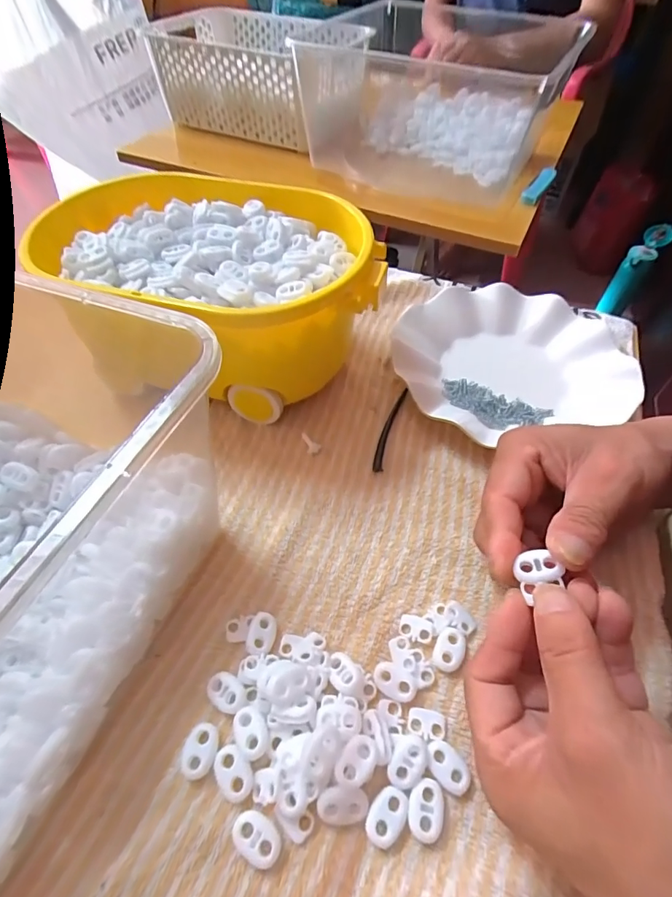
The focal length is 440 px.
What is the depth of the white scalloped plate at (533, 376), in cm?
36.7
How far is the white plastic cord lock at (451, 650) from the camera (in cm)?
23.7
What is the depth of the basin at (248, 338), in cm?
34.3
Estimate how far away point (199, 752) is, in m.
0.207
